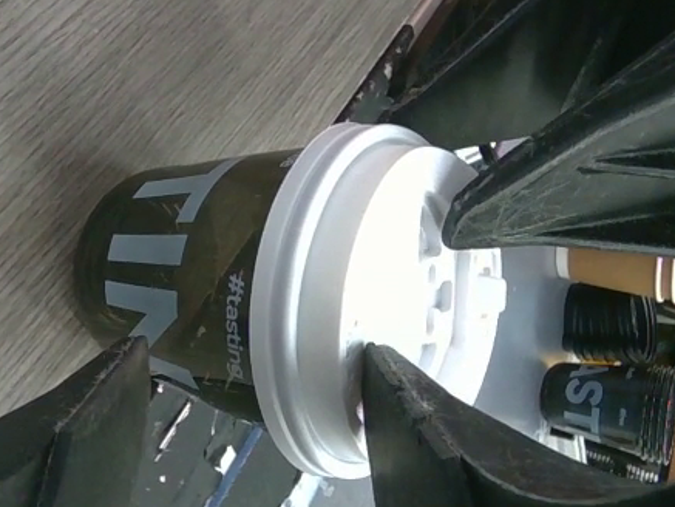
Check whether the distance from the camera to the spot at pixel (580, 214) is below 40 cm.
yep
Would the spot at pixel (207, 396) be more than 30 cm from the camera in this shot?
nope
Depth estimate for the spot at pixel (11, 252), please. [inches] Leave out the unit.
7.0
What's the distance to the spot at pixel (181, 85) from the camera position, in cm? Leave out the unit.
23.2
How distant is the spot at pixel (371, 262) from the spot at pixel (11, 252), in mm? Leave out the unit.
106
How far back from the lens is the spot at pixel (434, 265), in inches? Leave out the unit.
6.5
